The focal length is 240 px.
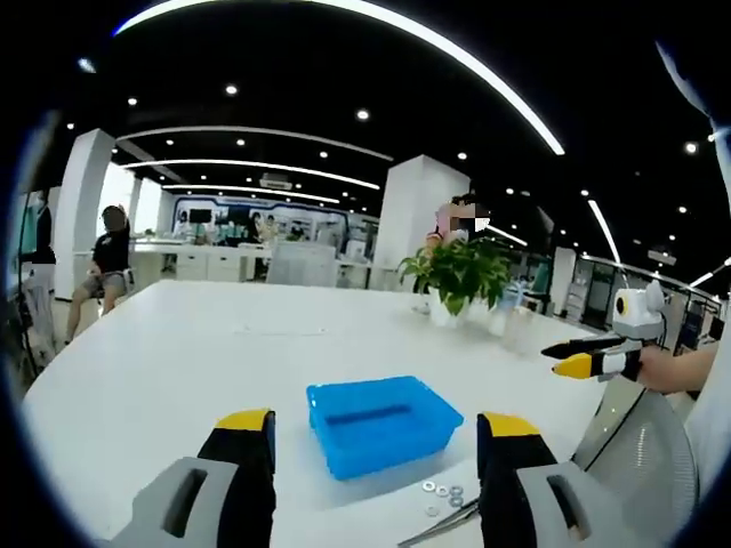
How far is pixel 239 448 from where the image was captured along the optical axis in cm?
6.4

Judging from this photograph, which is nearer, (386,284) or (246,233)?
(386,284)

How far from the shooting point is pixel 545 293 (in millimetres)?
1653

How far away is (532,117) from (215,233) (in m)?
5.542

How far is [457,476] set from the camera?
216 mm

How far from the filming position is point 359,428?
286mm

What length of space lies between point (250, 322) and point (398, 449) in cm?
50.9

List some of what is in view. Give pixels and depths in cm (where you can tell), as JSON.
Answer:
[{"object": "table", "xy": [207, 344], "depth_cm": 40.3}, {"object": "blue container", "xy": [383, 426], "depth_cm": 30.0}, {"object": "washers", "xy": [441, 490], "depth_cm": 19.5}, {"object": "tweezers", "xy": [444, 526]}]

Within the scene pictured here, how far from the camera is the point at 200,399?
0.828ft

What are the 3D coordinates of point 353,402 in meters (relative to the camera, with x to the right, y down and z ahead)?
(-0.036, 0.145, 0.311)

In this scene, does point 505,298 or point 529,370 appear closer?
point 529,370

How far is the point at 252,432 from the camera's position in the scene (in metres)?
0.076

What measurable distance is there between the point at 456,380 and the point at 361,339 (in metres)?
0.260

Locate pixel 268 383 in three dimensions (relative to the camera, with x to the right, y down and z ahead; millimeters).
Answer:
(-180, 139, 346)

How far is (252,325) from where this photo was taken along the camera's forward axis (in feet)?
1.816

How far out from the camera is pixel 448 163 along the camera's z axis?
323.5cm

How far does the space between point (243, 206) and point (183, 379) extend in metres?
5.188

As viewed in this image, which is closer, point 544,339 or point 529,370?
point 529,370
